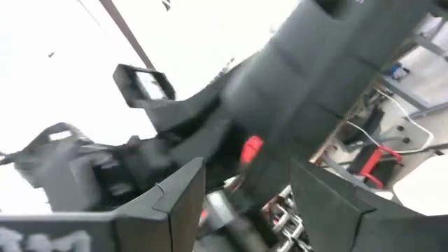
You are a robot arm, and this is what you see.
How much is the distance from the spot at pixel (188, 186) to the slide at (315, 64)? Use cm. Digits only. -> 7.8
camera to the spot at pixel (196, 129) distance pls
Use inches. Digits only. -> 6.1
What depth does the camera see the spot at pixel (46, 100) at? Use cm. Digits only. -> 219.0
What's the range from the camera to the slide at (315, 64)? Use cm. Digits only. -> 10.5
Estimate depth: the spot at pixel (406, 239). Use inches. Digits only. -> 1.8
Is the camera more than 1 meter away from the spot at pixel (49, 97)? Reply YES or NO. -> YES
